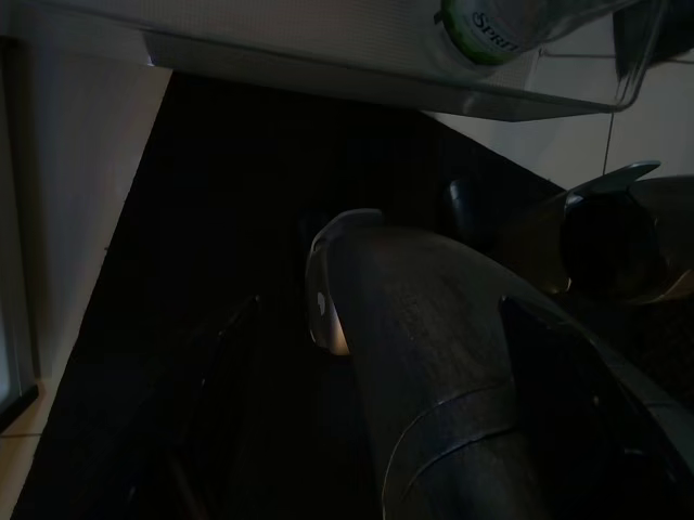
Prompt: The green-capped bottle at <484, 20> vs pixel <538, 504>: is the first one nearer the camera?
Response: no

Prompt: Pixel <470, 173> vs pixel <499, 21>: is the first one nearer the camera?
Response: no

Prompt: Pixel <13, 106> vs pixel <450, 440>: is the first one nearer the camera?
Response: no

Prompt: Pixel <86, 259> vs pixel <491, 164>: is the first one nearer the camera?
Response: yes

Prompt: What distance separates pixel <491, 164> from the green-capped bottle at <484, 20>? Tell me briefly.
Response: roughly 0.481 m

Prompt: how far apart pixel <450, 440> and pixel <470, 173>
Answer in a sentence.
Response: I'd say 0.599 m.

